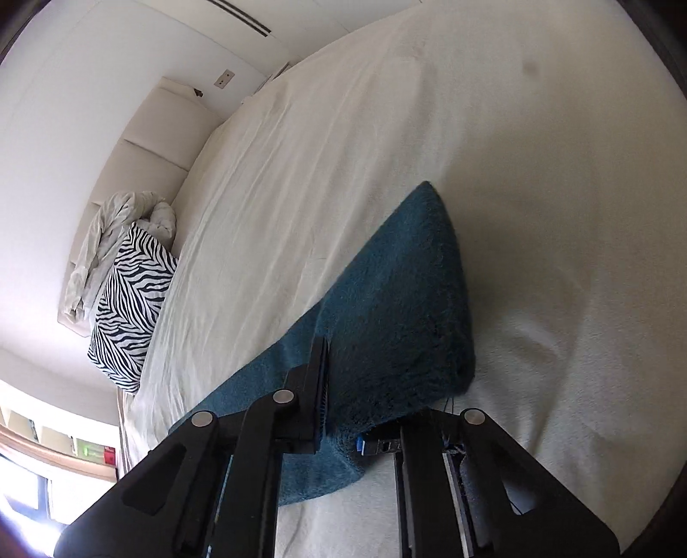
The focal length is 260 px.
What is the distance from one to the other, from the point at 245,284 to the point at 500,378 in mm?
296

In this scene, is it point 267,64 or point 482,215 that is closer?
point 482,215

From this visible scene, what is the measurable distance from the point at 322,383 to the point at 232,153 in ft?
2.44

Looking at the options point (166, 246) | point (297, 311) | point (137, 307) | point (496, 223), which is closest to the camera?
point (496, 223)

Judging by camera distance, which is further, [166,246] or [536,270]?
[166,246]

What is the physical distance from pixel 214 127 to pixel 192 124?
0.17 meters

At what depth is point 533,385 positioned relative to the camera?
10.8 cm

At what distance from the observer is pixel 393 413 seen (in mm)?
73

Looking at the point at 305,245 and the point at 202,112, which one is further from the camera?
the point at 202,112

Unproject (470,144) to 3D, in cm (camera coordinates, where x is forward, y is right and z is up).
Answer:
(18.4, 11.4, 11.5)

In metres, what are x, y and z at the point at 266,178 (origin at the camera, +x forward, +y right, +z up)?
(0.395, -0.115, 0.161)

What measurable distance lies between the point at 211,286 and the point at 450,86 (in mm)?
443

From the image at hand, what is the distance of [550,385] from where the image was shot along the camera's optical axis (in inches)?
3.97

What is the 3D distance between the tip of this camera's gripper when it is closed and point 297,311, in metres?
0.12

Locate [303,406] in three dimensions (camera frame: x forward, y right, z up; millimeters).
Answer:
(78, -11, -42)

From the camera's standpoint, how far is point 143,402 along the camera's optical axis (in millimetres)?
560

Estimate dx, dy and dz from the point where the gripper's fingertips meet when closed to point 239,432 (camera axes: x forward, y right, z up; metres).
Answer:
(-0.062, -0.031, -0.011)

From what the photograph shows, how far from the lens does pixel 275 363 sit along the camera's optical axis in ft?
0.73

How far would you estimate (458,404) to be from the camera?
0.436 feet

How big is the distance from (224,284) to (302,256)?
170 mm

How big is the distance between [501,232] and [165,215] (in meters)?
1.06

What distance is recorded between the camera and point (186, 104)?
1244 mm

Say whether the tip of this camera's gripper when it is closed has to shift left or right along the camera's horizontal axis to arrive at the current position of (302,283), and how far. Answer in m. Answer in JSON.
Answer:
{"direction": "left", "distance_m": 0.034}

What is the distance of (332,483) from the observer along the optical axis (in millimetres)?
158

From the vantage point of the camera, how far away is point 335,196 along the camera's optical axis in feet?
0.85

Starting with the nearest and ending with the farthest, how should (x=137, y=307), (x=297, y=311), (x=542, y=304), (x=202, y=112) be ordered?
(x=542, y=304)
(x=297, y=311)
(x=137, y=307)
(x=202, y=112)

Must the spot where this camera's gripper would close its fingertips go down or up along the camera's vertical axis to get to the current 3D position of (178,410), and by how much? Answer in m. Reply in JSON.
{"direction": "down", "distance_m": 0.198}
